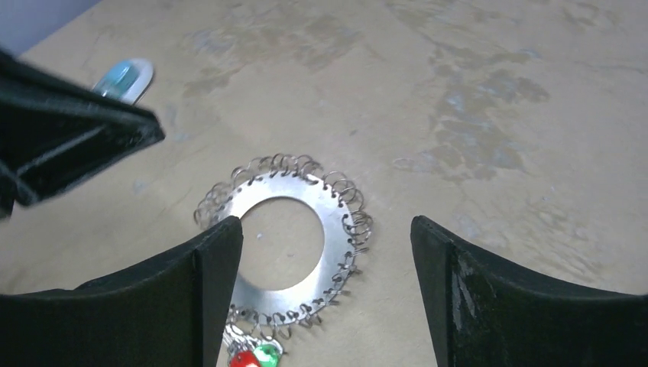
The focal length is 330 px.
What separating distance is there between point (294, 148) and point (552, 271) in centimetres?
24.9

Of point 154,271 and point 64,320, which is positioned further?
point 154,271

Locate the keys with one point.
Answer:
(254,356)

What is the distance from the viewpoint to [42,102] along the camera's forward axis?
17.2 centimetres

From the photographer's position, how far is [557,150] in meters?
0.298

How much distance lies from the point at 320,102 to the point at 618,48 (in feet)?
1.019

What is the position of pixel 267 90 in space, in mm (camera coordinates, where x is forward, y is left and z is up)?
(377, 71, 112)

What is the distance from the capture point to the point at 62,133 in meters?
0.186

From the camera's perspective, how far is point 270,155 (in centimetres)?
33.9

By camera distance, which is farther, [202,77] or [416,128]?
[202,77]

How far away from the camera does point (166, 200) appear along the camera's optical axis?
13.15 inches

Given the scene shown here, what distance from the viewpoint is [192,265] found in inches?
3.78

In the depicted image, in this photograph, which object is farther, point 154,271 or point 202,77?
point 202,77

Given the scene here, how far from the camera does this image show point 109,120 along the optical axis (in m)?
0.198

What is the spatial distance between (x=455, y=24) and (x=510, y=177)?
0.201m

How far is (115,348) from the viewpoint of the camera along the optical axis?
0.206 ft

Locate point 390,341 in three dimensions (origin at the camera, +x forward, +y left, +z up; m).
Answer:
(0.252, -0.046, -0.116)

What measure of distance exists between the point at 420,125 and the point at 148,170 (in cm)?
28.9
